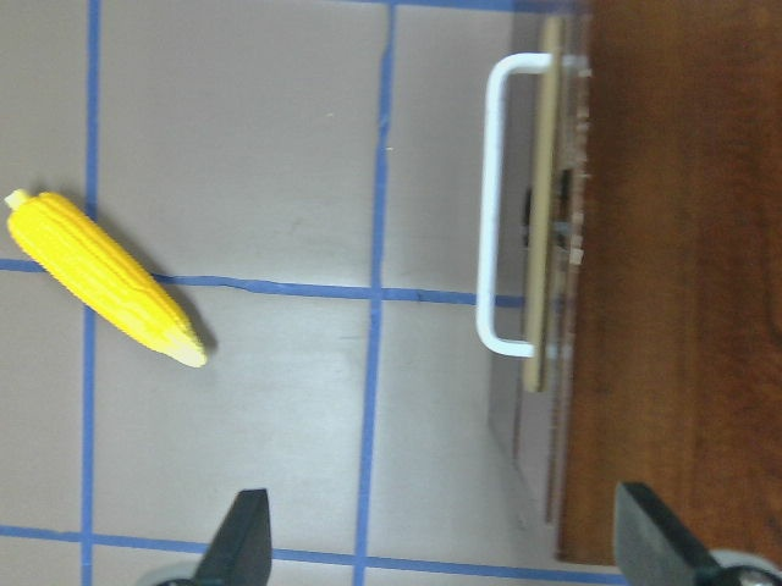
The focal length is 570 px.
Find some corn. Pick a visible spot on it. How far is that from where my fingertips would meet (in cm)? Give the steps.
Where the fingertips would meet: pixel (438, 498), depth ≈ 16.0 cm
Corn: pixel (50, 228), depth ≈ 43.4 cm
Forward = object depth - fingertip depth = 43.4 - 16.0 = 27.4 cm
Right of the fingertips ≈ -27.6 cm
Down from the fingertips ≈ -10.9 cm
Straight-line distance = √(forward² + right² + down²) = √(27.4² + (-27.6)² + (-10.9)²) = 40.4 cm
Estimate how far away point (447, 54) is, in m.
0.461
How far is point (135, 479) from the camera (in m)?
0.495
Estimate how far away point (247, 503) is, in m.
0.136
